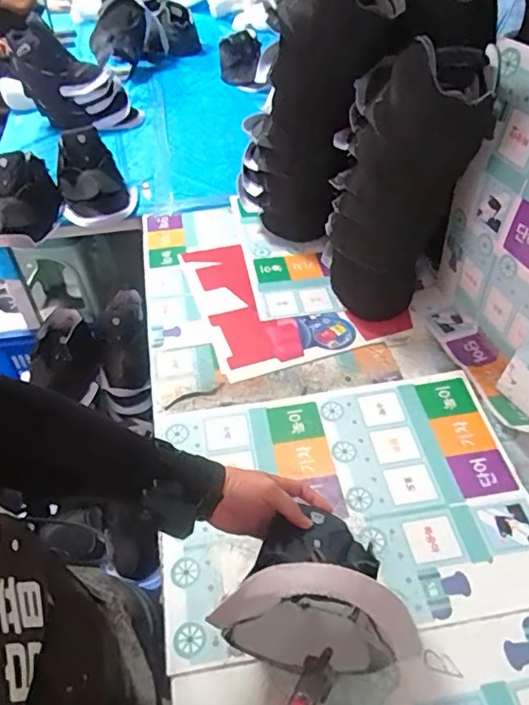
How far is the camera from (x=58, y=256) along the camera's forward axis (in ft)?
6.152

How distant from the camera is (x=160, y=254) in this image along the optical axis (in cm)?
125.4

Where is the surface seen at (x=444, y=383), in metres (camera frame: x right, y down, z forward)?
(0.314, 0.054, 0.942)

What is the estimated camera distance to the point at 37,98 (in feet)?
5.419

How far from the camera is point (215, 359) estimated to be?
3.363 feet

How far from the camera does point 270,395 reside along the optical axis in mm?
955

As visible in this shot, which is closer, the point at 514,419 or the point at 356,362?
the point at 514,419

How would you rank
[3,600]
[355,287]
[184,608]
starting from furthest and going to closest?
[355,287] > [184,608] > [3,600]

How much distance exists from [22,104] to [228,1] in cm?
116.0

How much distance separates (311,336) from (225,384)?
20.2 cm

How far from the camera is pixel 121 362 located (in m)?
1.448

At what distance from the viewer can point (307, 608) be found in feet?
2.243

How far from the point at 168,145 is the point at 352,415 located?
3.723 feet

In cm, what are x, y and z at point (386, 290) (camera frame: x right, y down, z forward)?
(25.3, -12.9, 112.9)

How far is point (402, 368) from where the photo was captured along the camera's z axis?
38.92 inches

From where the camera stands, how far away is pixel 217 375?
0.990m

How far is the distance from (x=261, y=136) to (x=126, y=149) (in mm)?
660

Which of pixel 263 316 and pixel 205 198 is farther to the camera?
pixel 205 198

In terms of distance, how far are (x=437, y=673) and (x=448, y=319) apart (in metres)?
0.630

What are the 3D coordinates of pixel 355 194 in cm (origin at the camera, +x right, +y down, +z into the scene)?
(15.8, -27.4, 94.1)

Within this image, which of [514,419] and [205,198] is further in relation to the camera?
[205,198]

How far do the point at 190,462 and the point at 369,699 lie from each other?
13.58 inches

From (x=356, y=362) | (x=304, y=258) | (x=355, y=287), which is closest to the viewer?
(x=356, y=362)
